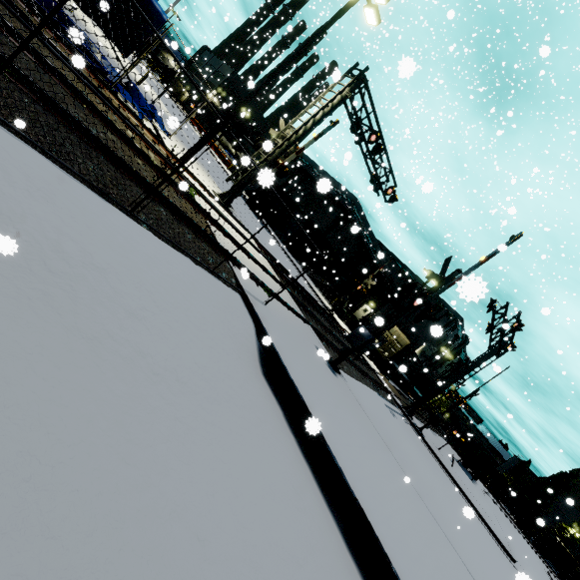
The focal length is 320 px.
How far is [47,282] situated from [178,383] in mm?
1739

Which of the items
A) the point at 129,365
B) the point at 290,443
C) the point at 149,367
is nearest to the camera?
the point at 129,365

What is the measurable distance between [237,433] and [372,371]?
73.7 ft

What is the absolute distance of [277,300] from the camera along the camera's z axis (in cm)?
1030

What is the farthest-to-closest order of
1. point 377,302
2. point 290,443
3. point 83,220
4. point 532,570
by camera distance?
point 377,302 → point 532,570 → point 290,443 → point 83,220

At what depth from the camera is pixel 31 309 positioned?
9.08 feet

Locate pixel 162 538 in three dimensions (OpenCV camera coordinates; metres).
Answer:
(-0.96, 1.85, 2.35)

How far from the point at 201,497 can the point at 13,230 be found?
3133 mm

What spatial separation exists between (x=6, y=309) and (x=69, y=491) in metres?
1.53

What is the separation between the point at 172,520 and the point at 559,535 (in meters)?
105

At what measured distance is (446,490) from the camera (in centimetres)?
1589

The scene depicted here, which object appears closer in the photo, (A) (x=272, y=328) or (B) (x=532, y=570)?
(A) (x=272, y=328)

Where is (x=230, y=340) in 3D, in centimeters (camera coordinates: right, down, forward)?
(-108, 92, 572)

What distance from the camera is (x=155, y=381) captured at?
3.46 metres

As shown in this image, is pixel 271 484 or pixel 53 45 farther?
pixel 53 45

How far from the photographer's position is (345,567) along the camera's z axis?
4.19 meters

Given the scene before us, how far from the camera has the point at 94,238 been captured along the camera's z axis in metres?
3.84

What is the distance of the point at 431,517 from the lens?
803cm

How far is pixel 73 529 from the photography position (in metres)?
1.93

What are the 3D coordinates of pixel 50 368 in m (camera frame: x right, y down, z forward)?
(-1.93, 0.63, 2.52)

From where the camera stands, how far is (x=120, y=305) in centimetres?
362

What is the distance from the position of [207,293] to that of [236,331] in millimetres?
968

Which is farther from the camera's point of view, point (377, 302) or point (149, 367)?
point (377, 302)
